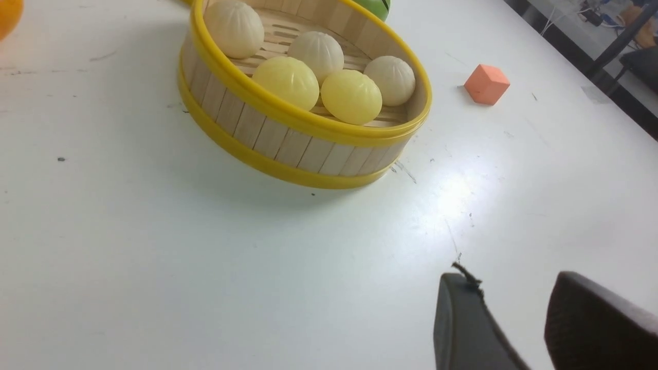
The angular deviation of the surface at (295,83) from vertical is 68 degrees.
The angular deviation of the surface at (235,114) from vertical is 0 degrees.
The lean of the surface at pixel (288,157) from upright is 1 degree.
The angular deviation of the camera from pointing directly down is 48 degrees.
